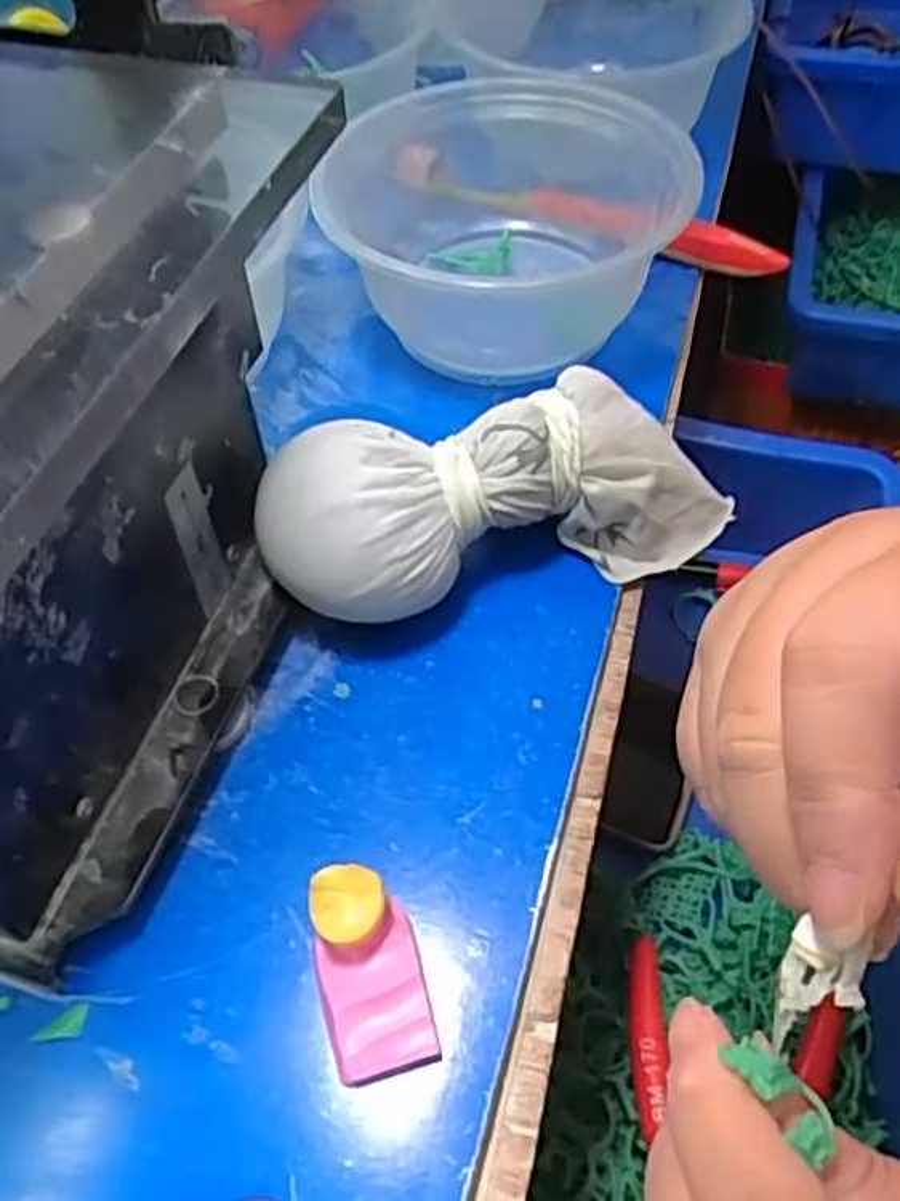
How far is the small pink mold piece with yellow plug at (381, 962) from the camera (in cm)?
22.3
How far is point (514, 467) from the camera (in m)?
0.260
